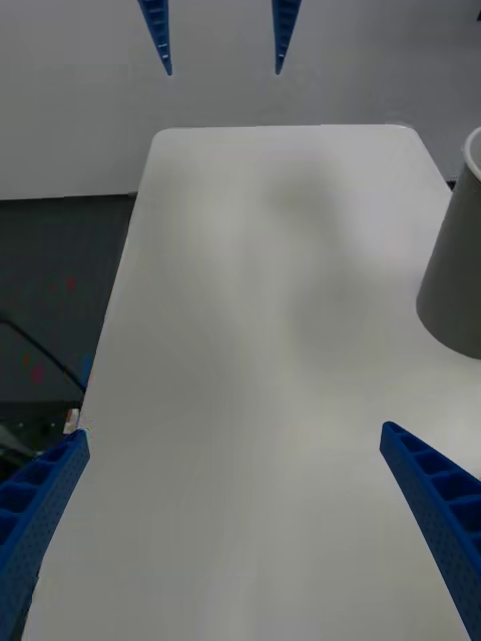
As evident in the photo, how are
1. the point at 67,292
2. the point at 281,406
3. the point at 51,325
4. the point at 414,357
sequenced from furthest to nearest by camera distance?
the point at 67,292 → the point at 51,325 → the point at 414,357 → the point at 281,406

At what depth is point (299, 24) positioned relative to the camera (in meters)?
1.489

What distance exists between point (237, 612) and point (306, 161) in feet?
2.589

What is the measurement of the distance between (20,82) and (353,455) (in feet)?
6.279

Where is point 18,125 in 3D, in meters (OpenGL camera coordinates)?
(-0.967, 0.882, -1.727)

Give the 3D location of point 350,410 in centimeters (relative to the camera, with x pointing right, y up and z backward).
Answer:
(13.8, -10.4, -47.7)

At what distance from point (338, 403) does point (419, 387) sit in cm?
10.8

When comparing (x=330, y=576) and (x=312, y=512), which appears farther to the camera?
(x=312, y=512)

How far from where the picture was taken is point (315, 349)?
53.5cm

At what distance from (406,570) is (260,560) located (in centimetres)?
13.8

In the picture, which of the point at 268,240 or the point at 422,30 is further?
the point at 422,30

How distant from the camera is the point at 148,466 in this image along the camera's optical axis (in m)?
0.435

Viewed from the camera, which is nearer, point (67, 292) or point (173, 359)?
point (173, 359)

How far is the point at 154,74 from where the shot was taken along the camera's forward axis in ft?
5.241

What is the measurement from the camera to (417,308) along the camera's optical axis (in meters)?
0.567

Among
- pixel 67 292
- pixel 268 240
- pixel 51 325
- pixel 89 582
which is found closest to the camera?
pixel 89 582

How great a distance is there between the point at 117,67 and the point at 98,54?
79 millimetres

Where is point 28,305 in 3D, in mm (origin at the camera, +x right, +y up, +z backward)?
(-831, 73, -1566)

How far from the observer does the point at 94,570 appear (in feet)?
1.218

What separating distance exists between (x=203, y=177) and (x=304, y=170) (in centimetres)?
20.7

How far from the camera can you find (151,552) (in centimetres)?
38.0

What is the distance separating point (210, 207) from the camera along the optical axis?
0.735 m

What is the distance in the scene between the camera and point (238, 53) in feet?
5.093
